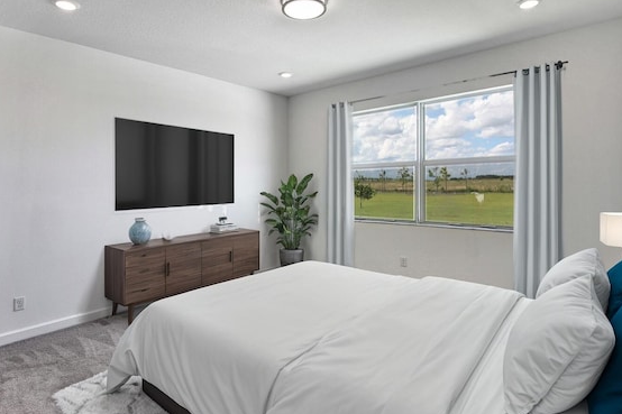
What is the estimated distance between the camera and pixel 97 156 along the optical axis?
3594 mm

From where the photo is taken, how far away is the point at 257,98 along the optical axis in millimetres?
5091

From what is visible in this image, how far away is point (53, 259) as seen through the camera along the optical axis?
3.34 meters

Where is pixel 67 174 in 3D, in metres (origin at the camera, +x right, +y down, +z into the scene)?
(-2.18, -0.29, 3.41)

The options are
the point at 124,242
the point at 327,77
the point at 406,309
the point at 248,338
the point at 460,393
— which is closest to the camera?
the point at 460,393

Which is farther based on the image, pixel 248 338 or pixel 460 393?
pixel 248 338

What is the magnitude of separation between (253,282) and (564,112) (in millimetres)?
3005

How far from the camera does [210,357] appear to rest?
5.44 feet

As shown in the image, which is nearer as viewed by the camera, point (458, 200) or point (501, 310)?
point (501, 310)

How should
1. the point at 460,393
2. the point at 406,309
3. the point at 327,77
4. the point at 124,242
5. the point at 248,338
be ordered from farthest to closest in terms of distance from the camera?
the point at 327,77
the point at 124,242
the point at 406,309
the point at 248,338
the point at 460,393

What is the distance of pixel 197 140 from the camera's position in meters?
4.37

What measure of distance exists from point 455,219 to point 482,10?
2035 millimetres

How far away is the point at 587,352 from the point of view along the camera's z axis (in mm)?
1100

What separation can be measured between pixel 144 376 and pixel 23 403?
0.83m

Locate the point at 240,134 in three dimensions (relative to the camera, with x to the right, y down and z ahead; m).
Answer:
(-0.90, -0.93, 4.88)

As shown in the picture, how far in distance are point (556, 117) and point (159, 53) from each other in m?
3.67

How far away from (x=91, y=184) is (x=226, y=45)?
180cm

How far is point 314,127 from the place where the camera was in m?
5.17

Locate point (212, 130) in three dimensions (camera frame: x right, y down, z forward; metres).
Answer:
(-1.17, -0.91, 4.55)

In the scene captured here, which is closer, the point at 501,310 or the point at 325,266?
the point at 501,310

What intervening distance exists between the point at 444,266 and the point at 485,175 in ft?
3.42

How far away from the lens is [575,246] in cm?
329

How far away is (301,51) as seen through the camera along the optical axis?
144 inches
